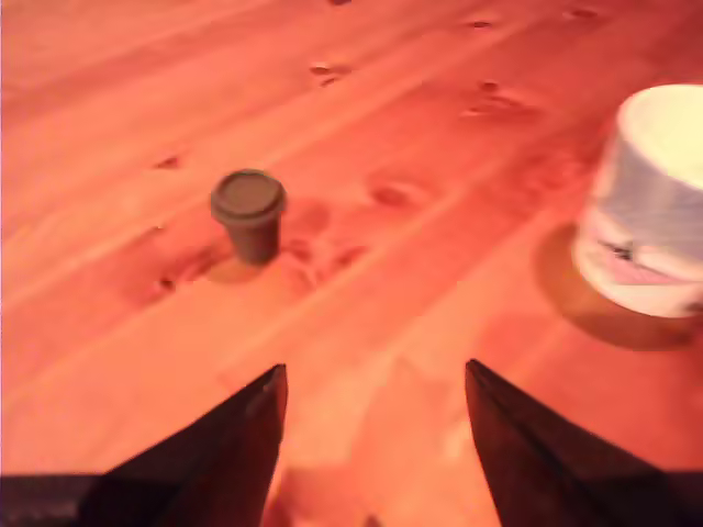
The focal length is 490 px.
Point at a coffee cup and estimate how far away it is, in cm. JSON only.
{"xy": [654, 201], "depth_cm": 20.1}
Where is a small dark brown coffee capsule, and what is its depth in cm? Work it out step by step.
Pixel: (248, 214)
Endpoints: (239, 261), (253, 169)
Size in the image = sqrt((253 - 239)**2 + (261 - 169)**2) = 93 px
Real size ~ 4.8 cm
Distance = focal length * real size / size in the image = 490 * 4.8 / 93 = 25.3 cm
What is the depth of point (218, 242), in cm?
26.7
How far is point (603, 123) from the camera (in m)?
0.351
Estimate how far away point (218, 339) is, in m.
0.228
